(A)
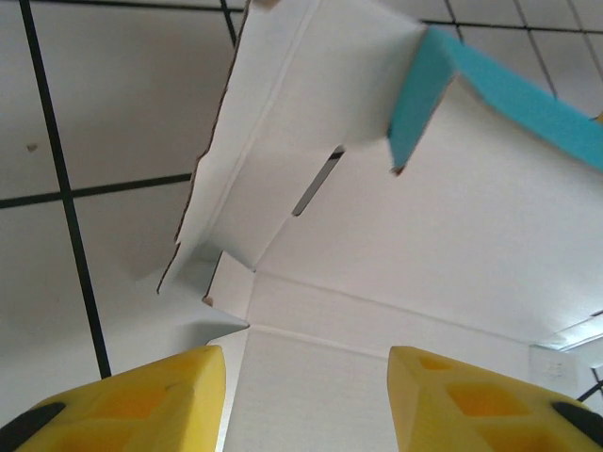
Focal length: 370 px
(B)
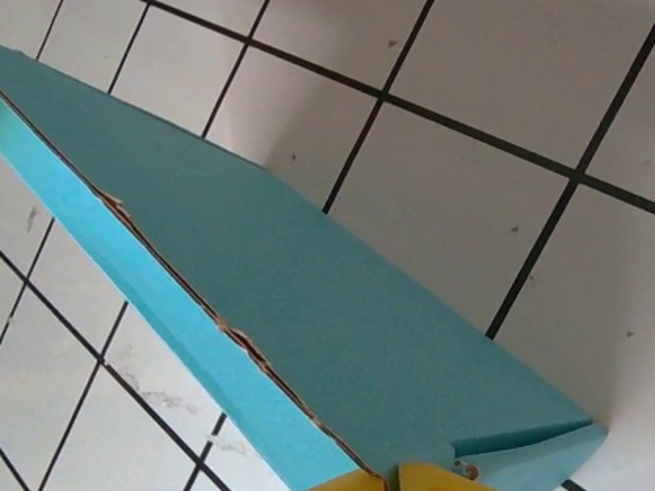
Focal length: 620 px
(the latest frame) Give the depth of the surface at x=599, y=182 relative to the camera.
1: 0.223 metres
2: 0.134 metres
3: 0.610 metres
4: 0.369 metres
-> 1: 0.223 metres
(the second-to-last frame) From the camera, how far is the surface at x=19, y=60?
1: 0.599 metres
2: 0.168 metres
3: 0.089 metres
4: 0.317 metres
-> 2: 0.168 metres
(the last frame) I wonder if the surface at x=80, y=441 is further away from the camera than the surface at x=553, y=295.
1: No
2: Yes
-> 2: Yes
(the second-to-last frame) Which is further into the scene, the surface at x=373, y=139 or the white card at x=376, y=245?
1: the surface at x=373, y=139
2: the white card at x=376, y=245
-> 2: the white card at x=376, y=245
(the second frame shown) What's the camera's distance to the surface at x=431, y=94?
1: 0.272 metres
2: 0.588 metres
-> 1: 0.272 metres
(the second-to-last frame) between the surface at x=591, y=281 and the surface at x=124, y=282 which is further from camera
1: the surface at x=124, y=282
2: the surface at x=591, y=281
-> 2: the surface at x=591, y=281
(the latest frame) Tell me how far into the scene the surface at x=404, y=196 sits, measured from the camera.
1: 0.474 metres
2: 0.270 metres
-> 2: 0.270 metres
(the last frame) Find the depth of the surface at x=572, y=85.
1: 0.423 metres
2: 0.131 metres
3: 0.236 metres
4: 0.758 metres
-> 3: 0.236 metres
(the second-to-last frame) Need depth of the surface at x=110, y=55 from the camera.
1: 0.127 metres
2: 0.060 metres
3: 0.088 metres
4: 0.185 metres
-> 4: 0.185 metres
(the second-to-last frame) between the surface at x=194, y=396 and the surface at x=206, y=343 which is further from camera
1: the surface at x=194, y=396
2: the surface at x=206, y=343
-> 2: the surface at x=206, y=343
